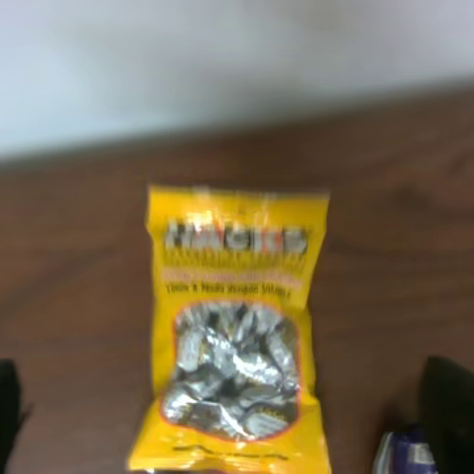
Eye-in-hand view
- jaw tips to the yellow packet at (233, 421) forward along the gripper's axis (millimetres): 100
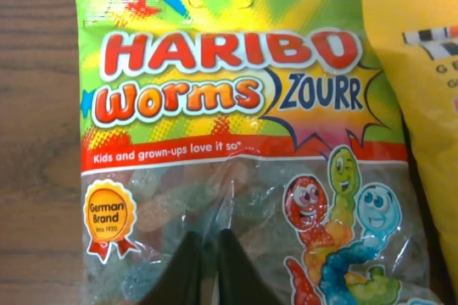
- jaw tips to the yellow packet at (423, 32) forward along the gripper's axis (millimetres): 41
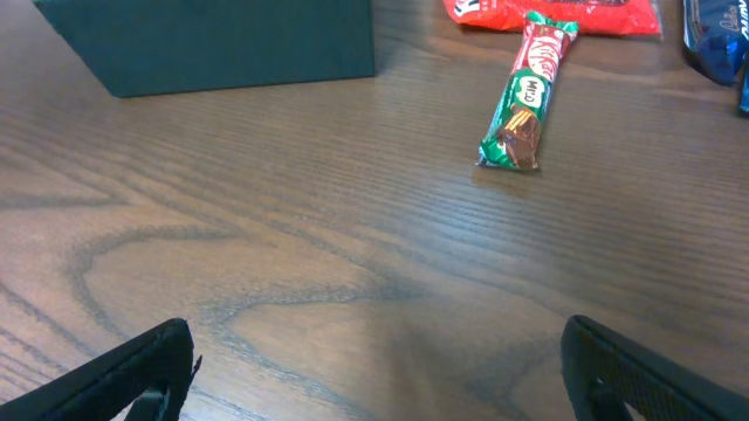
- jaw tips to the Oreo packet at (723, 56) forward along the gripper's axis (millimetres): 190
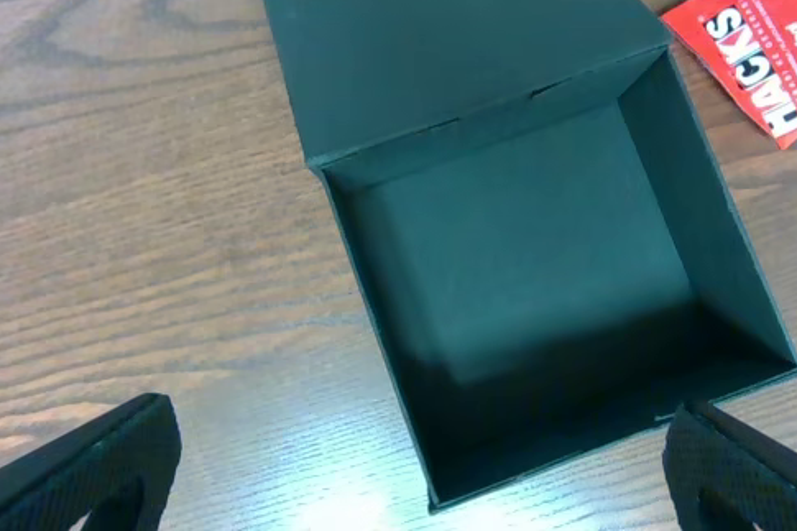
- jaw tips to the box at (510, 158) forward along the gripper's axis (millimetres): 268
